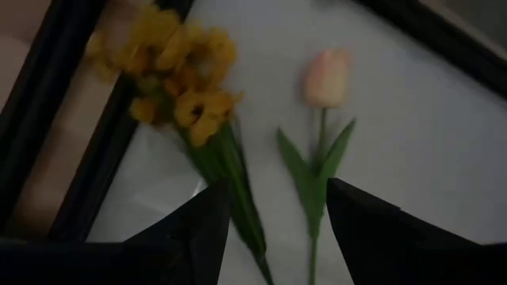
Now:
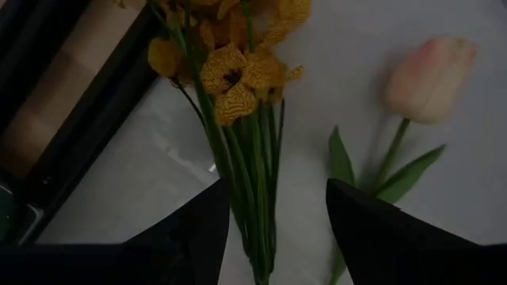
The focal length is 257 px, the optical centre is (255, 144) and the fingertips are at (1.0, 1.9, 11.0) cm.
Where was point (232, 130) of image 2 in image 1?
[206, 147]
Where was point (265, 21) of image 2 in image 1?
[208, 68]
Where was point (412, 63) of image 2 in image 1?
[314, 70]
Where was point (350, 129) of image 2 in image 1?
[289, 124]
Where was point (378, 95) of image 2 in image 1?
[300, 96]
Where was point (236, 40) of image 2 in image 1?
[192, 86]
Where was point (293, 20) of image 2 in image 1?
[227, 63]
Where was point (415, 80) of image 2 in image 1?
[319, 81]
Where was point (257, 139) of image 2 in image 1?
[225, 149]
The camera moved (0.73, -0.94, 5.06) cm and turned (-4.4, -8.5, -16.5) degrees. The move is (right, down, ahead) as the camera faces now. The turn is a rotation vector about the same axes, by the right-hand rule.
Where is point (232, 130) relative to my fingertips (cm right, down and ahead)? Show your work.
Same point in image 1: (206, 147)
Lens distortion: small
Without the rotation = (206, 147) rotated by (4.4, 8.5, 16.5) degrees = (248, 119)
Disparity in x = 248 - 232 = 16 px
Pixels from centre = 248 - 255 = -7 px
Depth = (focal length * move right - pixels from centre * move ahead) / disparity = (257 * 0.73 - (-7) * 5.06) / 16 = (187.61 - (-35.42)) / 16 = 223.03 / 16 = 13.9 cm
Right of the camera = (x - centre x) * depth / focal length = (232 - 255) * 13.9 / 257 = -1.2 cm
Down from the camera = (y - centre y) * depth / focal length = (130 - 144) * 13.9 / 257 = -0.8 cm
From the fingertips = (right, down, depth) - fingertips = (-1.2, -0.8, 13.9) - (1.0, 1.9, 11.0) = (-2.2, -2.7, 2.9) cm
Is that point where the fingertips would close? no
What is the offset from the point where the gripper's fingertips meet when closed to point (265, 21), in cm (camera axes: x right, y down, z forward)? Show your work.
Same point in image 1: (208, 68)
Lens distortion: small
Without the rotation = (208, 68) rotated by (4.4, 8.5, 16.5) degrees = (272, 42)
Disparity in y = 42 - 21 = 21 px
Pixels from centre = 42 - 144 = -102 px
Depth = (focal length * move down - pixels from centre * move ahead) / disparity = (257 * (-0.94) - (-102) * 5.06) / 21 = (-241.58 - (-516.12)) / 21 = 274.54 / 21 = 13.1 cm
Right of the camera = (x - centre x) * depth / focal length = (265 - 255) * 13.1 / 257 = 0.5 cm
Down from the camera = (y - centre y) * depth / focal length = (21 - 144) * 13.1 / 257 = -6.3 cm
From the fingertips = (right, down, depth) - fingertips = (0.5, -6.3, 13.1) - (1.0, 1.9, 11.0) = (-0.5, -8.2, 2.1) cm
Is that point where the fingertips would close? no
